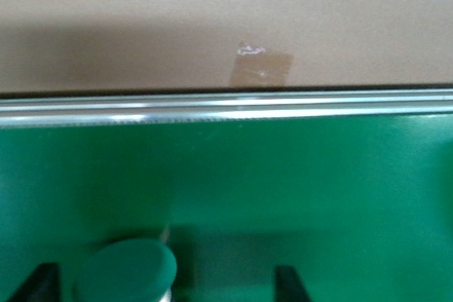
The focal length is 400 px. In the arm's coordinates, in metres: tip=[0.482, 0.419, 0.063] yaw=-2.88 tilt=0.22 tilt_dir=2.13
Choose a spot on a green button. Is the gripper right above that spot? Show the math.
Green button: at (126, 279)
Where the gripper would land: (170, 278)
Offset right in the picture ≈ -0.015 m
Offset up in the picture ≈ 0.014 m
Picture right, in the arm's axes = (cos(yaw), sin(yaw)) = (cos(-2.88), sin(-2.88)) = (-0.966, -0.259)
Picture up, in the arm's axes = (-sin(yaw), cos(yaw)) = (0.259, -0.966)
Move = offset right * picture right + offset up * picture up = -0.015 * (-0.966, -0.259) + 0.014 * (0.259, -0.966) = (0.018, -0.010) m
Target = tip + move = (0.482, 0.419) + (0.018, -0.010) = (0.500, 0.409) m
Length of the move = sqrt(0.018^2 + (-0.010)^2) = 0.021 m
Lined up (within 0.02 m)? 0.021 >= 0.02, so no
